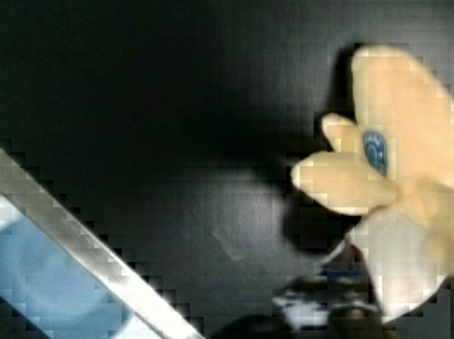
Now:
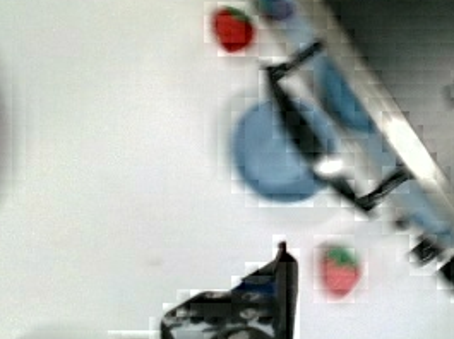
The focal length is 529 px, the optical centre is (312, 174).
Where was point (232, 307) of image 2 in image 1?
on the gripper
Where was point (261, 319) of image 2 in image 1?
on the gripper
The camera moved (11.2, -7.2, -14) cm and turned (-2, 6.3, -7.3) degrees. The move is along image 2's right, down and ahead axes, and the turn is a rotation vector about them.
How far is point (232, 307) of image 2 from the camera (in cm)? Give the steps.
Same point in image 1: it moves with the camera, so can't triangulate
Estimated depth ≈ 11.9 cm
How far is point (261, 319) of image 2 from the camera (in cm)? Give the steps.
Same point in image 1: it moves with the camera, so can't triangulate
Estimated depth ≈ 11.2 cm
